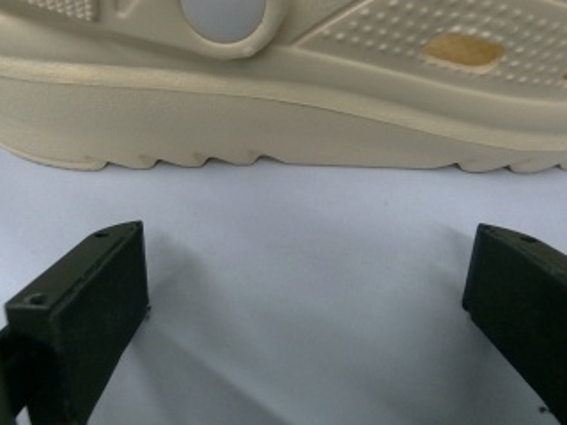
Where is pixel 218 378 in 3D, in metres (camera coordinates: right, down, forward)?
(-0.017, 0.043, 0.098)

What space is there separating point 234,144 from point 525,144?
0.090 meters

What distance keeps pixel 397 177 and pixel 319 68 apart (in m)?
0.051

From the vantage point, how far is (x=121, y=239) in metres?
0.074

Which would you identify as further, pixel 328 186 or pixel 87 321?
pixel 328 186

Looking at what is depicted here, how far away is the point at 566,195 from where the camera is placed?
132mm

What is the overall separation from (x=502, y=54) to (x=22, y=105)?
0.124 m

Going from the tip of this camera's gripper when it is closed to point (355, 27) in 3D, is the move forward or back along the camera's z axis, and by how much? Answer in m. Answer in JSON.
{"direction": "back", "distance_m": 0.025}

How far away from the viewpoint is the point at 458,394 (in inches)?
3.95

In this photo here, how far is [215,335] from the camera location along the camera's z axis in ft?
0.338

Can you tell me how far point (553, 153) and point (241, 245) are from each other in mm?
104

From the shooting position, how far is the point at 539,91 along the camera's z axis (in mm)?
107

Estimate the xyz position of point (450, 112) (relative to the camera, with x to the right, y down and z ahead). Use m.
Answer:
(0.047, -0.028, 0.110)

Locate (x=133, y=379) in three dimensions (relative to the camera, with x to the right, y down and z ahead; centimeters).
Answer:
(-3.3, 3.7, 8.3)

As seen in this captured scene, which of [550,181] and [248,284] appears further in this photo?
[550,181]

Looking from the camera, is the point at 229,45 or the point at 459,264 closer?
the point at 229,45

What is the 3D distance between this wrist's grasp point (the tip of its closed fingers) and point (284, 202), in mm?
14

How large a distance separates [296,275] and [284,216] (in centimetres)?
1.9

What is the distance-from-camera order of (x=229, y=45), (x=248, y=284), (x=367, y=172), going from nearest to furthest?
(x=229, y=45) < (x=248, y=284) < (x=367, y=172)

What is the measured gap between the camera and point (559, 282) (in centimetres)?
6.9

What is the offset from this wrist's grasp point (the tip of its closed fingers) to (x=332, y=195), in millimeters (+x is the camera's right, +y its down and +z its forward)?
(12, -12, 12)

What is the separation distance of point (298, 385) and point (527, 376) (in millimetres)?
50

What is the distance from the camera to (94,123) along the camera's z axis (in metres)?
0.104

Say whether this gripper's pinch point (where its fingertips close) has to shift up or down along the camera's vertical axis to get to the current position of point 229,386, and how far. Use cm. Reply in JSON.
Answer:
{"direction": "down", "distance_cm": 3.8}

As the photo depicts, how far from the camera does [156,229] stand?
11.6 centimetres

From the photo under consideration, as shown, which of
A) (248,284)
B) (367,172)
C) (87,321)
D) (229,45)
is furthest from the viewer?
(367,172)

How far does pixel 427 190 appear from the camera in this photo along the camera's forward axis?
0.422ft
